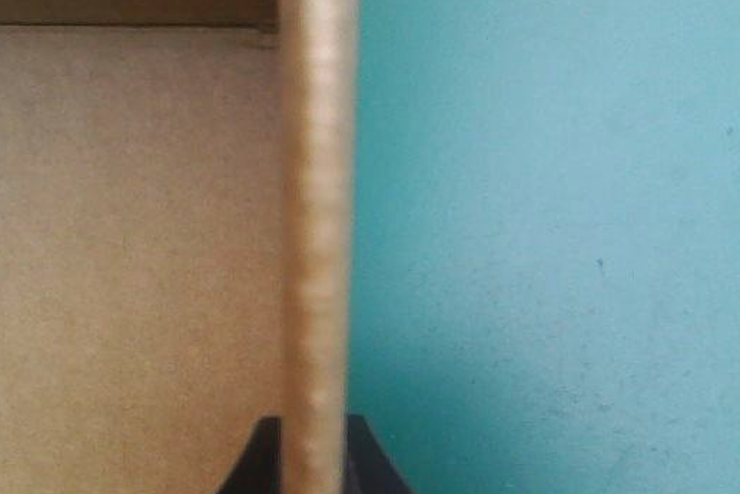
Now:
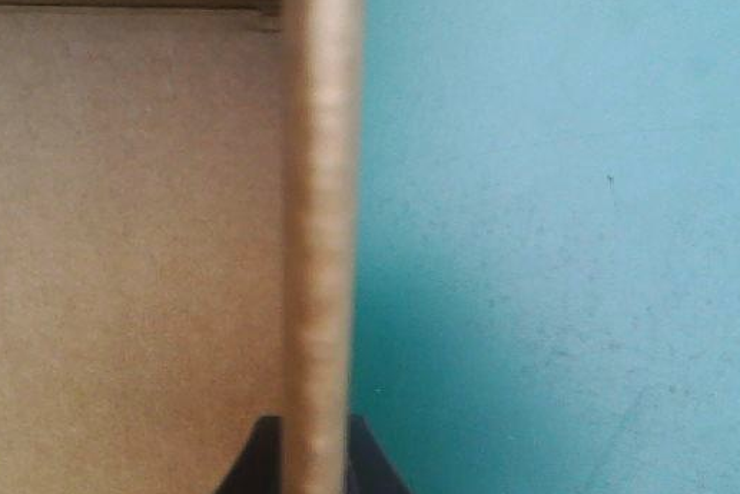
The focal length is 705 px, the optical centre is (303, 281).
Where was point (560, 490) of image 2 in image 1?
out of view
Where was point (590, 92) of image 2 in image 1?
[584, 188]
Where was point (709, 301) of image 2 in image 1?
[686, 372]
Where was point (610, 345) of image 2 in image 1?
[599, 407]
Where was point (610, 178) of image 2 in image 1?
[601, 261]
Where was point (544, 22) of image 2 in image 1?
[546, 128]
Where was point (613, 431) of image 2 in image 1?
[600, 484]
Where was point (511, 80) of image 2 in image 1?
[517, 175]
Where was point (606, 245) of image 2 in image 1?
[596, 319]
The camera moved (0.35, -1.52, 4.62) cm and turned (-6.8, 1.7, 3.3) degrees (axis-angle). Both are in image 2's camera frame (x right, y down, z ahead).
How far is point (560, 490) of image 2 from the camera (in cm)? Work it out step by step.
Same point in image 1: out of view, so can't triangulate
Estimated depth ≈ 29.0 cm
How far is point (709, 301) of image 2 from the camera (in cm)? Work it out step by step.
Same point in image 1: (686, 372)
Lens distortion: small
Without the rotation = (686, 372) rotated by (6.8, -1.7, -3.3) degrees = (659, 266)
Shift in x = 659 - 709 = -50 px
Pixels from centre = 659 - 303 = 356 px
Depth = (focal length · move right - pixels from centre · move ahead) / shift = (705 · 0.35 - 356 · 4.62) / (-50) = (246.75 - 1644.72) / (-50) = -1397.97 / (-50) = 28.0 cm
